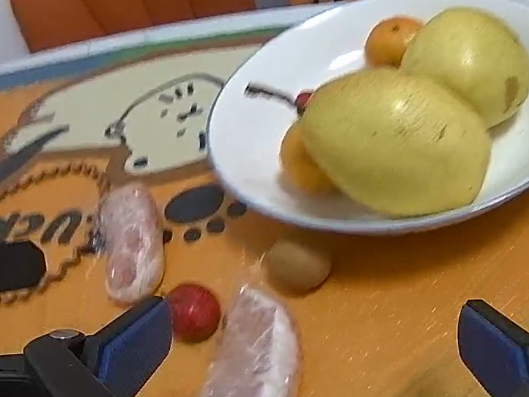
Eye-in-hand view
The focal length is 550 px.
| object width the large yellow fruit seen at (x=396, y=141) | 80 millimetres |
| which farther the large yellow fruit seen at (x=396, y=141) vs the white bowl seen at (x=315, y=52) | the white bowl |
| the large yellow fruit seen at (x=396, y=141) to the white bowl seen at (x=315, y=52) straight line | 163 millimetres |
